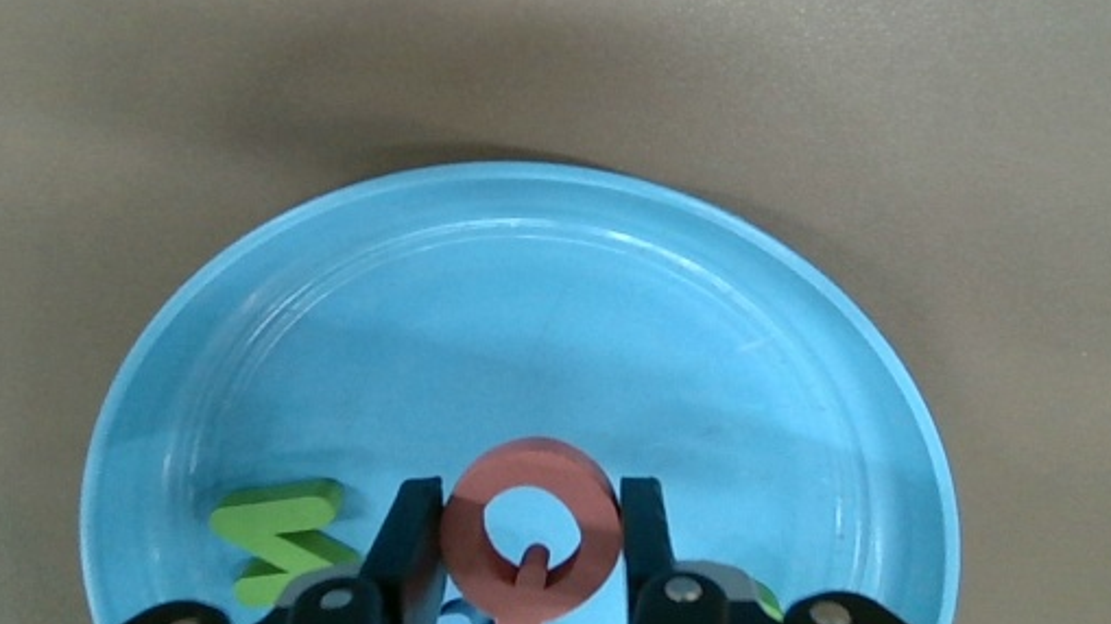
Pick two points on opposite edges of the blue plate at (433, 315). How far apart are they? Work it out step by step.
Real size ≈ 17.2 cm
Edges: (109, 395), (923, 405)
Size in the image = √((923 - 109)² + (405 - 395)²) = 814 px
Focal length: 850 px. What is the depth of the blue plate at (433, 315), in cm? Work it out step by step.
Depth = focal length × real size / size in the image = 850 × 17.2 / 814 = 18.0 cm
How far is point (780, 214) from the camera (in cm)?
19.3
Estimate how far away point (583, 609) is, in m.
0.216
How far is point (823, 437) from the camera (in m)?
0.199
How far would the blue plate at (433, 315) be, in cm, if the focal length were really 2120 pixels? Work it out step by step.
Depth = focal length × real size / size in the image = 2120 × 17.2 / 814 = 44.8 cm
